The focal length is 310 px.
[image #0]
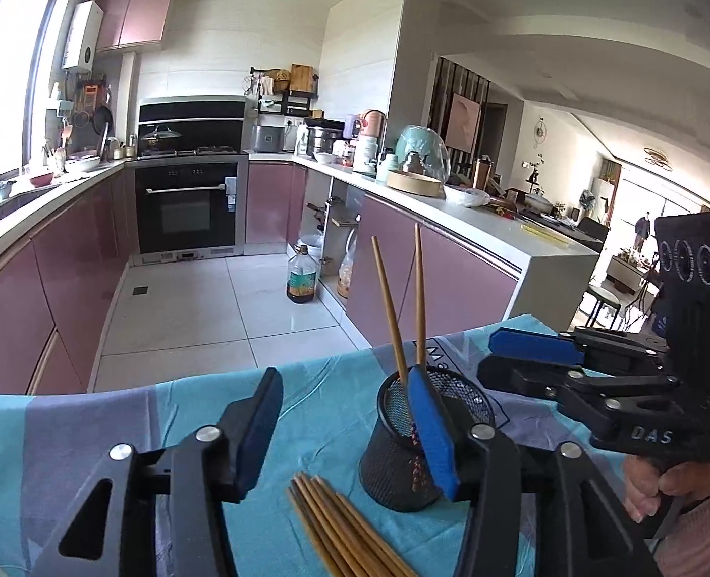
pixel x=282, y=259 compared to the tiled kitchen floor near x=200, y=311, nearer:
the tiled kitchen floor near x=200, y=311
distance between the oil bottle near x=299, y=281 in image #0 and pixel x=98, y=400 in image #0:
1.5 m
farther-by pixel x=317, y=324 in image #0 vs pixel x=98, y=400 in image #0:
1.4 m
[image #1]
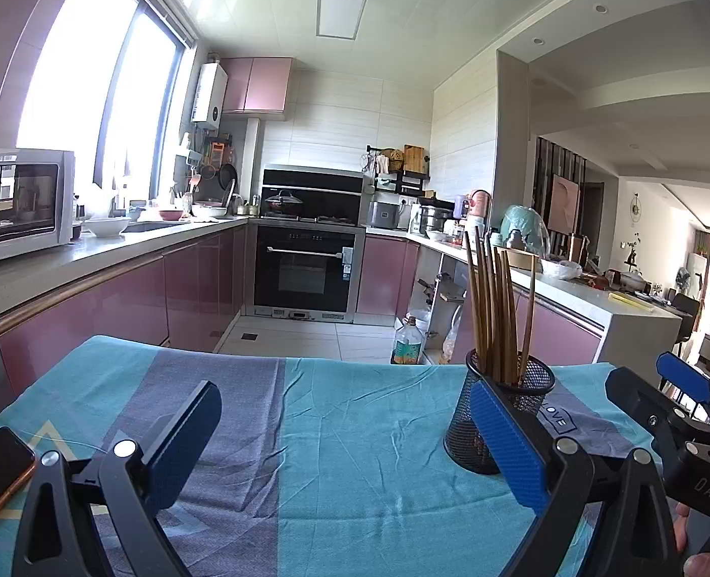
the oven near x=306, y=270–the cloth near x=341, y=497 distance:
2.1 m
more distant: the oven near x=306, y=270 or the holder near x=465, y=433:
the oven
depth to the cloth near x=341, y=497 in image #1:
0.2 m
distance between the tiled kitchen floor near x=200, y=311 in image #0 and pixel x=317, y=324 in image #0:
0.6 m
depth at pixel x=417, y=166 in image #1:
2.6 m
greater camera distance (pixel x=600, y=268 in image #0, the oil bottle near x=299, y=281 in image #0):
pixel x=600, y=268 in image #0
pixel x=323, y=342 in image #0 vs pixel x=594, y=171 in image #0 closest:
pixel x=323, y=342 in image #0
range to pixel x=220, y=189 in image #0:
1.9 m
